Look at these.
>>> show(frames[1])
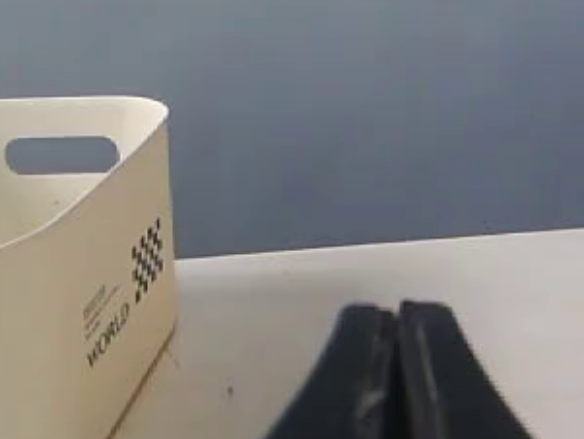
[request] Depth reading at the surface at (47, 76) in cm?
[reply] Roughly 95cm.
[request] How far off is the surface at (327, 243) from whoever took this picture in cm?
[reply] Roughly 102cm.
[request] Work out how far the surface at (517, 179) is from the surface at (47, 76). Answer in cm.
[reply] Roughly 48cm.
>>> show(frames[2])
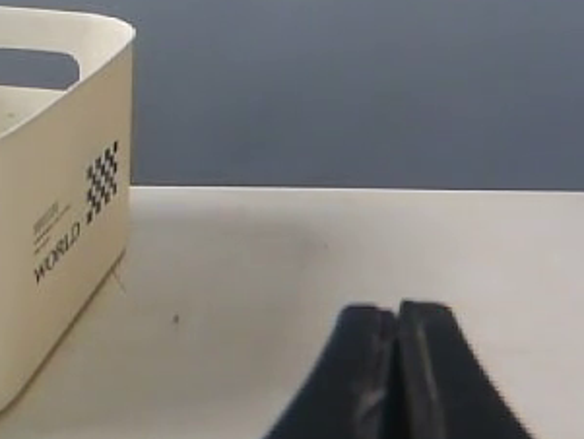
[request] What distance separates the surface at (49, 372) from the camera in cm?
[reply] Roughly 51cm.
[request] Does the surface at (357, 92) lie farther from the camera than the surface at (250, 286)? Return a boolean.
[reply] True
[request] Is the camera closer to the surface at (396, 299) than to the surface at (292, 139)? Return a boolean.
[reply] True
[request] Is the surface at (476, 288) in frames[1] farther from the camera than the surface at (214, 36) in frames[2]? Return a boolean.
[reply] False
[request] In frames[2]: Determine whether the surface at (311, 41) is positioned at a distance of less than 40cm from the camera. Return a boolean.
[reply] False
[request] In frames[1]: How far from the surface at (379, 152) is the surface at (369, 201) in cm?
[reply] Roughly 5cm.
